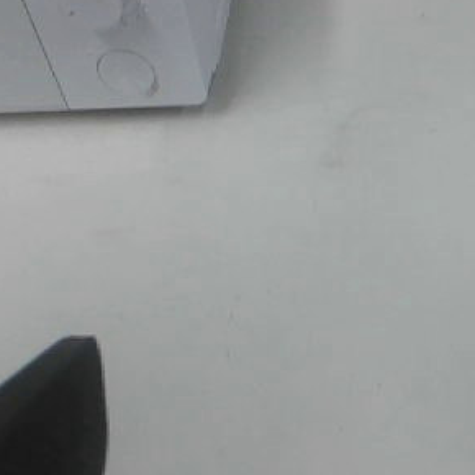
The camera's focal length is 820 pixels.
Assuming the camera doesn't move, which way should the button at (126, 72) be pushed sideways so it sits in the horizontal centre of the image?
A: left
B: right
B
From this view, does the button appear wider than 0.87 inches?
A: Yes
B: No
A
